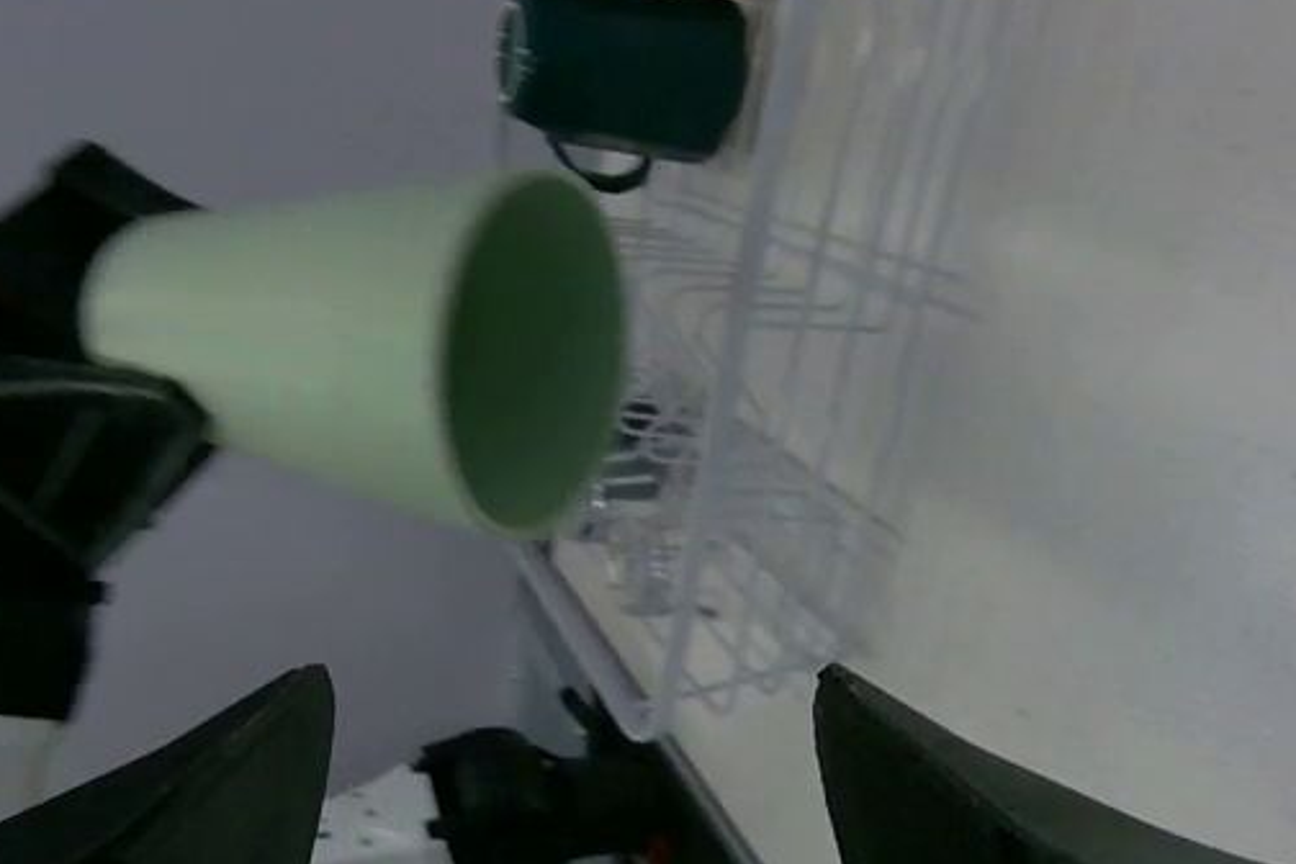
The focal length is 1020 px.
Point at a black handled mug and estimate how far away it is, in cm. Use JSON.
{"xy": [605, 63], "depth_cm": 47.1}
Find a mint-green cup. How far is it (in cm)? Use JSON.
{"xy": [412, 345], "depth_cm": 20.4}
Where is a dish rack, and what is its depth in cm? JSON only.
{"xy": [819, 189], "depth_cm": 48.2}
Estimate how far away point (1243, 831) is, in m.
0.293
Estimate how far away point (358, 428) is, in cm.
22.1
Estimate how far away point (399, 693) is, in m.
0.920
